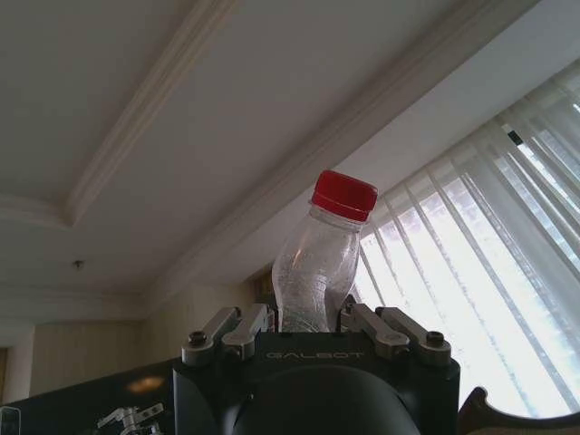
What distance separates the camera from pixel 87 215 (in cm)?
218.5

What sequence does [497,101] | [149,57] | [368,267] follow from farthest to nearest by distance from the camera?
1. [368,267]
2. [497,101]
3. [149,57]

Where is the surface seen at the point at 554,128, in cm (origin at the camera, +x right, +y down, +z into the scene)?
(165.6, -56.8, 218.0)

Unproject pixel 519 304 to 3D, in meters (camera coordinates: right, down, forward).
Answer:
(1.382, 0.505, 2.088)

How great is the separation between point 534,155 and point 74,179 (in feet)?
9.251

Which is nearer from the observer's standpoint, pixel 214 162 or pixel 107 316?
pixel 214 162

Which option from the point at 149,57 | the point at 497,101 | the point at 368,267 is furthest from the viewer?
the point at 368,267

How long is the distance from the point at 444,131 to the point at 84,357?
3161mm

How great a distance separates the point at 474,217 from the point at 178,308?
237.8 cm

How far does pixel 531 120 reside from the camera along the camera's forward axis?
7.459 ft

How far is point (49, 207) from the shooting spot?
2.172m

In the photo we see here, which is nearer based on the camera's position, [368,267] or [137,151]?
[137,151]

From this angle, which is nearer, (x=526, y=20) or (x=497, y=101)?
(x=526, y=20)

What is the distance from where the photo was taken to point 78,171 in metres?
2.033

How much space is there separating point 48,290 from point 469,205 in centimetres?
322.6

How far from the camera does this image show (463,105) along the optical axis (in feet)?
6.672

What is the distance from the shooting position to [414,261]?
8.426 feet

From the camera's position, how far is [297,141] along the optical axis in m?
2.244

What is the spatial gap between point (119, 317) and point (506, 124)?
339.4cm

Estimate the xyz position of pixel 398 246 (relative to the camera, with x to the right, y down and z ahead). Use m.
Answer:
(0.844, 0.205, 2.681)

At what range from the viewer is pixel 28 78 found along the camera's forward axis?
149.6cm

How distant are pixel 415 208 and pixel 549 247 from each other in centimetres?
86.3

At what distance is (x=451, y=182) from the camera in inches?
99.03
